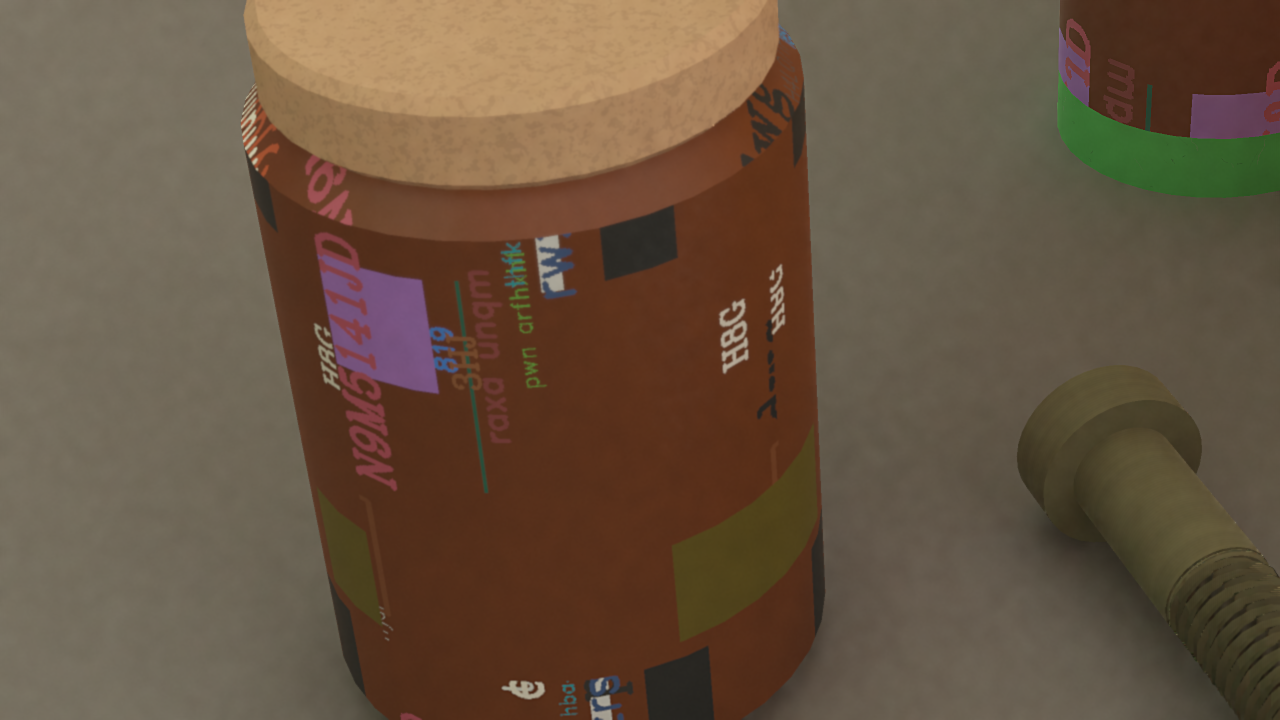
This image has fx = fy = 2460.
Checking the point at 239,25 against the point at 477,420, the farther from the camera turns out to be the point at 239,25.
In camera coordinates, the point at 615,529 has a depth of 37.5 centimeters.
As for the point at 505,177 and the point at 13,228, the farther away is the point at 13,228.
